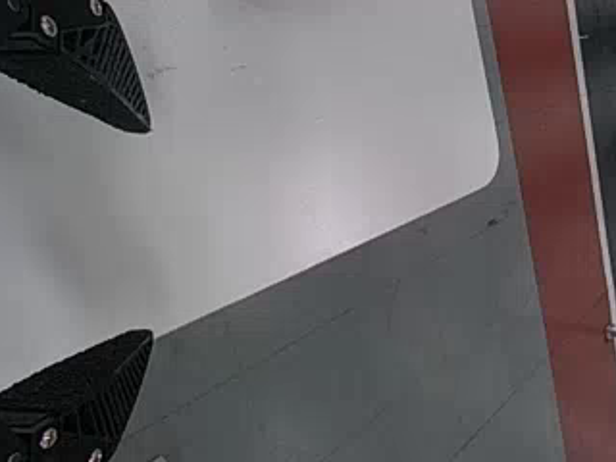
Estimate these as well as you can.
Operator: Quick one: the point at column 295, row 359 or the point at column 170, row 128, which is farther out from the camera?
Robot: point at column 295, row 359
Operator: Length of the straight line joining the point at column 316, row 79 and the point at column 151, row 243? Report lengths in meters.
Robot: 0.16
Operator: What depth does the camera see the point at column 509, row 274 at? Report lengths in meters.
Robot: 1.94
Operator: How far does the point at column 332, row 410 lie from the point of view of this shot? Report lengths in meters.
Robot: 1.31
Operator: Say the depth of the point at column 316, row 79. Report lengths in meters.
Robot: 0.29
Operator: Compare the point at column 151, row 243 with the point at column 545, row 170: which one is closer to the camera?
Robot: point at column 151, row 243
